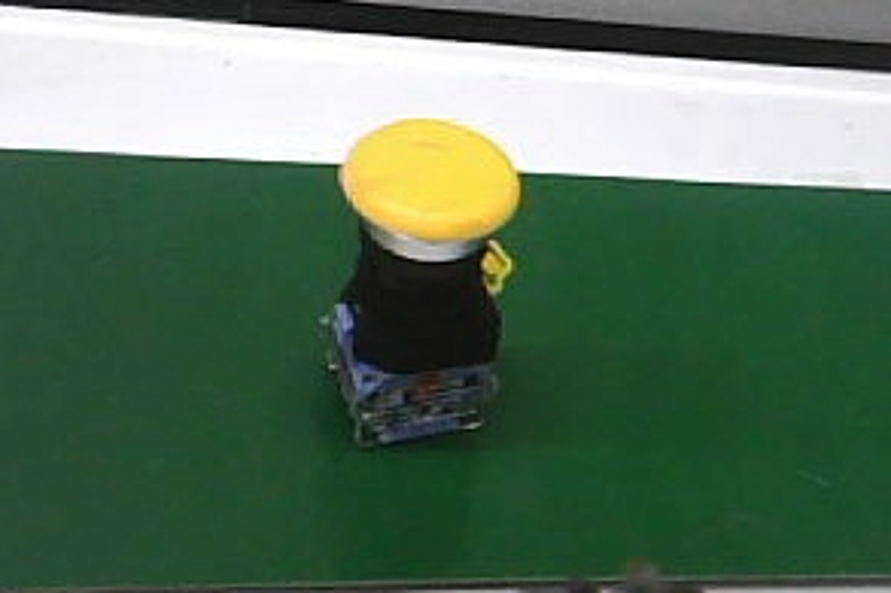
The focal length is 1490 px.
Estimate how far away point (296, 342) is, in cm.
37.2
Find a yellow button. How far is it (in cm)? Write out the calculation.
Location: (424, 180)
Edges: (342, 180), (518, 180)
Apparent size = 518 − 342 = 176 px
Physical size ≈ 3.7 cm
Distance from the camera = focal length × physical size ÷ apparent size = 1490 × 3.7 ÷ 176 = 31.3 cm
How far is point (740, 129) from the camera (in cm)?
59.8
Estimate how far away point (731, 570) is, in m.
0.344
